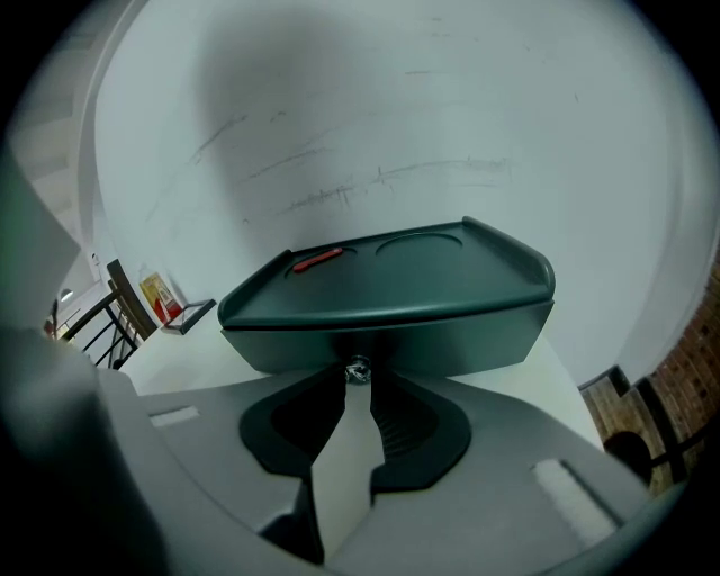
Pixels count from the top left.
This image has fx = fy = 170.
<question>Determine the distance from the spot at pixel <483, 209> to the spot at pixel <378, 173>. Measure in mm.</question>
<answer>134 millimeters</answer>
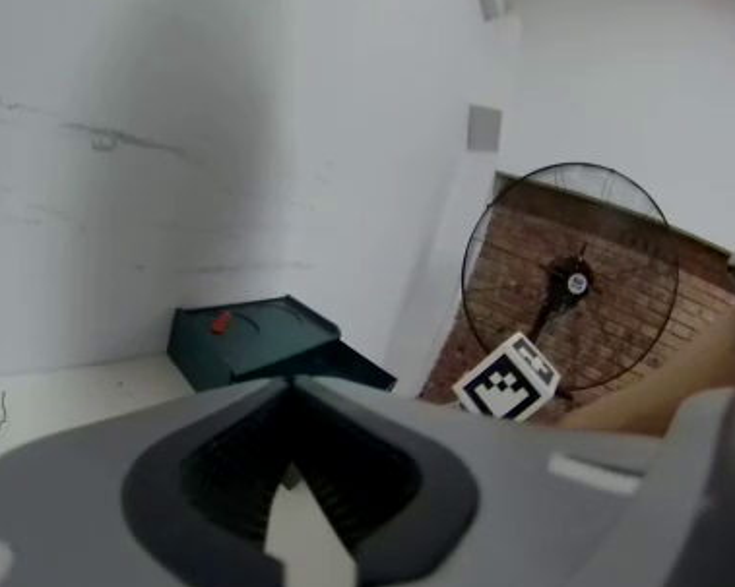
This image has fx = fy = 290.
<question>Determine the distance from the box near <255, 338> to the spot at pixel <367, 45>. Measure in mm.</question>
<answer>579 millimeters</answer>
